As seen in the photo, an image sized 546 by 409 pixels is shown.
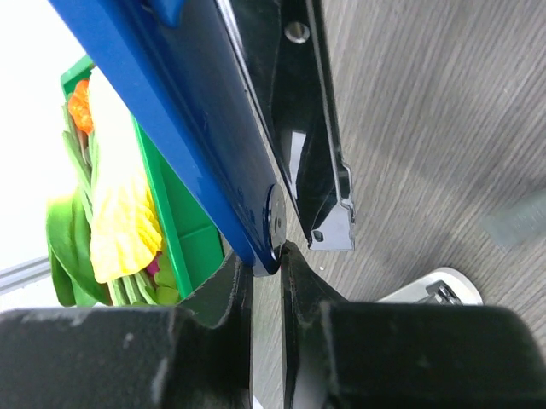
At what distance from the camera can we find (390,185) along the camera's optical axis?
0.615ft

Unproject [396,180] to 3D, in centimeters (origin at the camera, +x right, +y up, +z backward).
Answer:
(6.7, 1.4, -18.4)

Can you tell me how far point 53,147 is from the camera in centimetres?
48.9

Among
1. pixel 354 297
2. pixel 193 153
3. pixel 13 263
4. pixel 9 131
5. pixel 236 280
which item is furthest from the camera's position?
pixel 13 263

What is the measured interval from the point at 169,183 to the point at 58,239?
0.148 m

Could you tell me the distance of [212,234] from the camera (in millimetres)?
357

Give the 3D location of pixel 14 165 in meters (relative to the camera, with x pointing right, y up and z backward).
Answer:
(-0.365, 0.057, -0.467)

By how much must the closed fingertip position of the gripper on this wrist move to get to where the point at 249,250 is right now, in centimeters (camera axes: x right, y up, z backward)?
(-0.4, 0.5, 4.8)

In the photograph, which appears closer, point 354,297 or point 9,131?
point 354,297

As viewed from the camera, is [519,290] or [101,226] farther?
[101,226]

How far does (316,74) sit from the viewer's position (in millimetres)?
74

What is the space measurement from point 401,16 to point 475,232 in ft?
0.354

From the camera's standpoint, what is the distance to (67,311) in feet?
0.112

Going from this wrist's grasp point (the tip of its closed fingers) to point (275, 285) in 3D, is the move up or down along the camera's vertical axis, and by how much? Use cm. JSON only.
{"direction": "down", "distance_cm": 5.5}

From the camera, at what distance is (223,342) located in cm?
5.3

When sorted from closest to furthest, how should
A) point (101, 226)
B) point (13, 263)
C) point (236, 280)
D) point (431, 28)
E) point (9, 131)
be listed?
point (236, 280)
point (431, 28)
point (101, 226)
point (9, 131)
point (13, 263)

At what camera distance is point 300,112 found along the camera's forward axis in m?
0.083

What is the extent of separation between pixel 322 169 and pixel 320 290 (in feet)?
0.113

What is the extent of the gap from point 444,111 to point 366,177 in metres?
0.058

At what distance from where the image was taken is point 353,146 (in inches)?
7.80

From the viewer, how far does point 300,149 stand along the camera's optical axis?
0.304 ft

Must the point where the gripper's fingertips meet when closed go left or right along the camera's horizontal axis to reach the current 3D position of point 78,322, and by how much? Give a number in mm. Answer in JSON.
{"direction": "left", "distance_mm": 16}

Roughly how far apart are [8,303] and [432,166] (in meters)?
0.644

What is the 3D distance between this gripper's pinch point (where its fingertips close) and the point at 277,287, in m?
0.175

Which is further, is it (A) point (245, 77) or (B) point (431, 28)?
(B) point (431, 28)

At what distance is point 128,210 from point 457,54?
0.272 metres

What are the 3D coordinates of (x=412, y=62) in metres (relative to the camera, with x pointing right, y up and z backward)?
(0.066, 0.068, -0.157)
